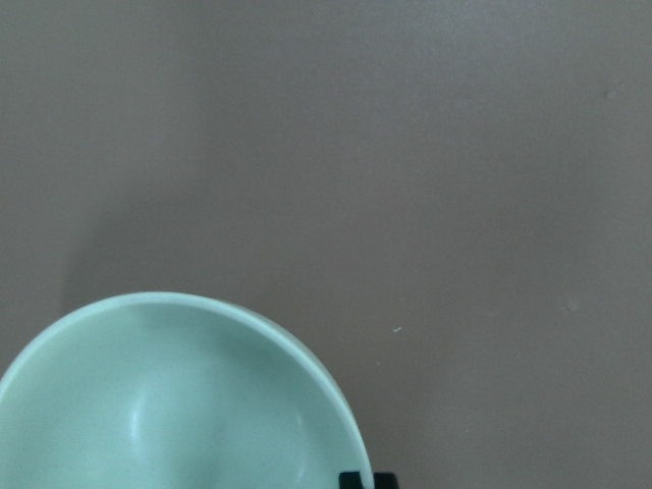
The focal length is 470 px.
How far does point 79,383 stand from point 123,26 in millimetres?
163

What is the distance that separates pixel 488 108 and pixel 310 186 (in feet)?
0.29

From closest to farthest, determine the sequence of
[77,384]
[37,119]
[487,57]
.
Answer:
1. [77,384]
2. [487,57]
3. [37,119]

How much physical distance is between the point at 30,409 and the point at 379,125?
0.18 meters

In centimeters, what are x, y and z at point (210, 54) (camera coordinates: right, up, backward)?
(-5.5, 8.8, -22.1)

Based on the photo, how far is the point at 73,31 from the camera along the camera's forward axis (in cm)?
22.6

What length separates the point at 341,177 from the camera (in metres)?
0.22

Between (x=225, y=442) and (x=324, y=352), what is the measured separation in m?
0.06

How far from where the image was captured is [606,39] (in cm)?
20.4

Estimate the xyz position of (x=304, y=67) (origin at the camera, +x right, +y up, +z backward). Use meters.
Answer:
(-0.011, 0.081, -0.217)

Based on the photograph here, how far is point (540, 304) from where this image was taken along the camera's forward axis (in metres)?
0.21

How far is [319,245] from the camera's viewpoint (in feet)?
0.72

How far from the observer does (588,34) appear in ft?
0.67

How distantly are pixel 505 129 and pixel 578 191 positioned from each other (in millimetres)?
42

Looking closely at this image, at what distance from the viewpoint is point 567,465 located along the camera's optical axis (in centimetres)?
21.5

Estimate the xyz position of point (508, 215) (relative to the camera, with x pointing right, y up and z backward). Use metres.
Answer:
(0.082, 0.012, -0.212)

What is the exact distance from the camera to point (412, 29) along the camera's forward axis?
212 mm

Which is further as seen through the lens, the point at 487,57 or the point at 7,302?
the point at 7,302

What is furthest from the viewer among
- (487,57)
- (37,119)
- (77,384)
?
(37,119)

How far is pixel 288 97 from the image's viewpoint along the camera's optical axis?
0.22 metres

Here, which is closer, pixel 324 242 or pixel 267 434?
pixel 267 434

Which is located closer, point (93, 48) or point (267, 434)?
point (267, 434)

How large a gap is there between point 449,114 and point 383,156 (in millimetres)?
35
